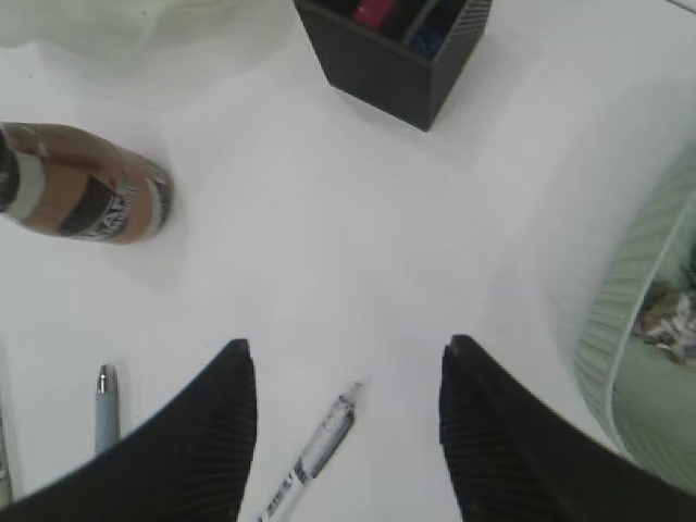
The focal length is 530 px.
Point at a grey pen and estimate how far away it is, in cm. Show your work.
Position in the image: (317, 450)
Edge pixels: (304, 448), (326, 462)
Size in the image = √((326 - 304)² + (462 - 448)²) = 26 px
Actual size ≈ 1.5 cm
Depth = focal length × actual size / size in the image = 530 × 1.5 / 26 = 30.6 cm
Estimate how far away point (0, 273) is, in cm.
34.4
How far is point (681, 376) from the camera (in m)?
0.290
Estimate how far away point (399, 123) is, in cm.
32.0
